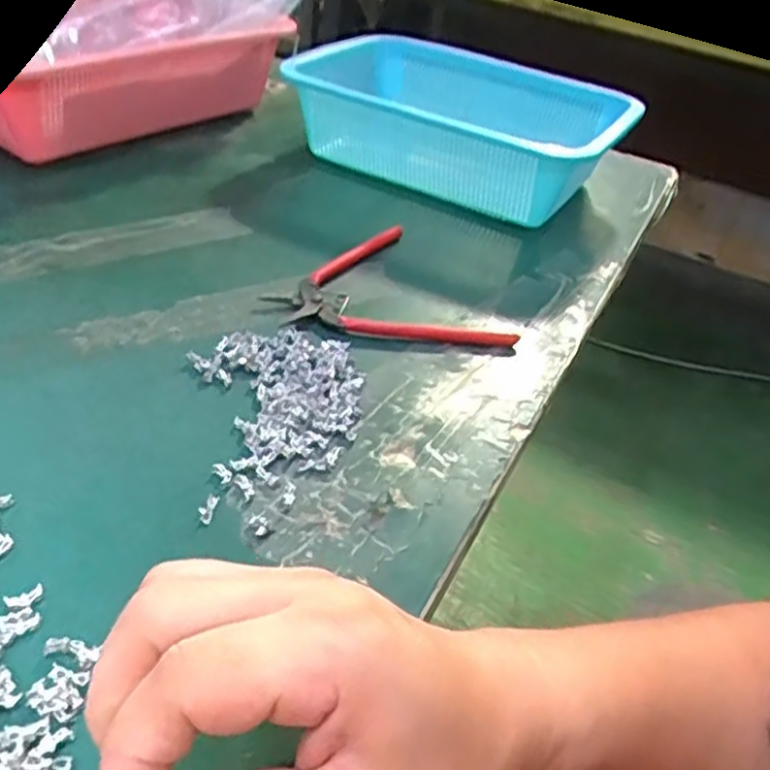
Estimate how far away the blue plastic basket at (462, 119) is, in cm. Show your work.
Edge pixels: (279, 66), (605, 154)
Real span across the line of sight ≈ 29.1 cm
Span in pixels = √((605 - 279)² + (154 - 66)²) = 338 px
Focal length ≈ 730 px
Depth = focal length · real span / span in pixels = 730 · 29.1 / 338 = 62.8 cm
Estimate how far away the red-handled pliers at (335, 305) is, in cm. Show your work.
Edge pixels: (290, 306), (519, 334)
Real span across the line of sight ≈ 14.8 cm
Span in pixels = √((519 - 290)² + (334 - 306)²) = 231 px
Depth = focal length · real span / span in pixels = 730 · 14.8 / 231 = 46.8 cm
